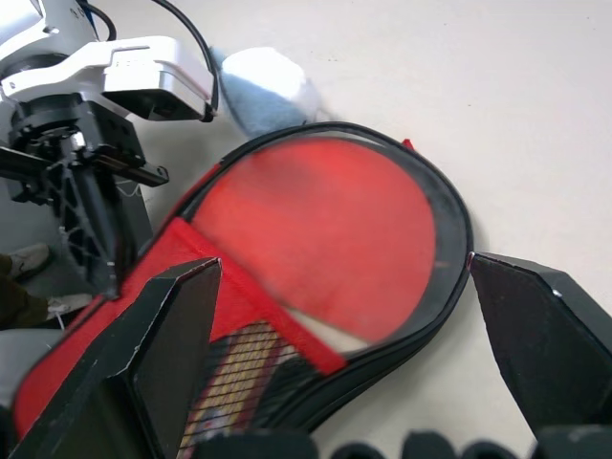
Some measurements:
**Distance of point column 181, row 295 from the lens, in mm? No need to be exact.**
77

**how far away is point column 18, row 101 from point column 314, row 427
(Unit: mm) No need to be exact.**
231

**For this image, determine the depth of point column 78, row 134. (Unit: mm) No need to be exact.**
194

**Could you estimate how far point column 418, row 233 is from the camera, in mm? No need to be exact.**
247

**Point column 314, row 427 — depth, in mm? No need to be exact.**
194

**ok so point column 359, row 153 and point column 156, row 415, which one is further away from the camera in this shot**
point column 359, row 153

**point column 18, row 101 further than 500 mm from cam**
No

